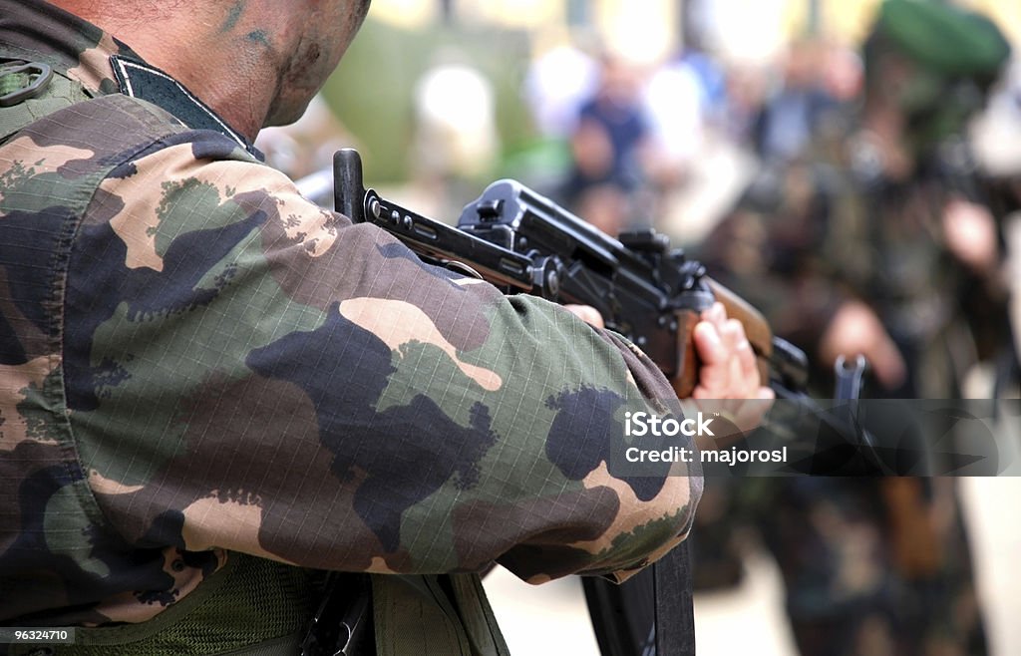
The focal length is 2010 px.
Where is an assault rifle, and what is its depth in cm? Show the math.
Location: (575, 271)
Edge pixels: (334, 169), (804, 361)
Apparent size = sqrt((804 - 334)**2 + (361 - 169)**2) = 508 px
Physical size ~ 36.0 cm
Distance from the camera = focal length * physical size / apparent size = 2010 * 36.0 / 508 = 142.4 cm
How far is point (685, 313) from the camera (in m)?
1.534
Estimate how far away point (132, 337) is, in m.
1.069
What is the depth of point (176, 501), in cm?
107.9
